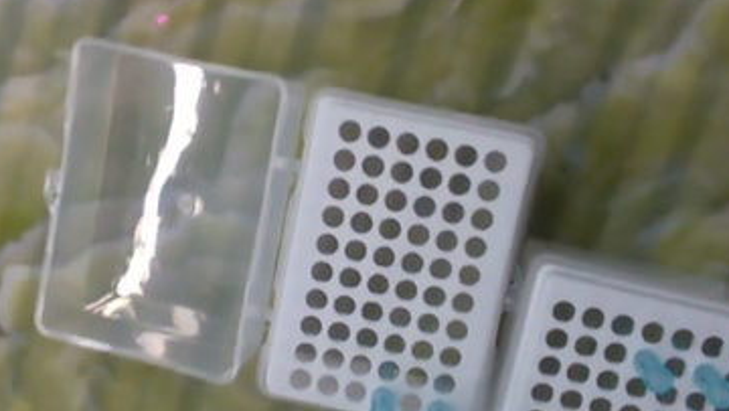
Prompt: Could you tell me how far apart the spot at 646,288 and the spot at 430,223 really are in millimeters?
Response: 79 mm.

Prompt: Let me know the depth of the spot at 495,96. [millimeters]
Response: 371 mm.

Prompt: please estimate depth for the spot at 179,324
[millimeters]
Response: 392 mm.

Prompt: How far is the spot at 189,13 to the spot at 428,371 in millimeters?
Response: 173 mm.

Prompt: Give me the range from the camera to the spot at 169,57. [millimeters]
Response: 376 mm.

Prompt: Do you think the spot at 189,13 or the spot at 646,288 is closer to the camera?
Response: The spot at 646,288.

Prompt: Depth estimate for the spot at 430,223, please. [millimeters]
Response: 324 mm.

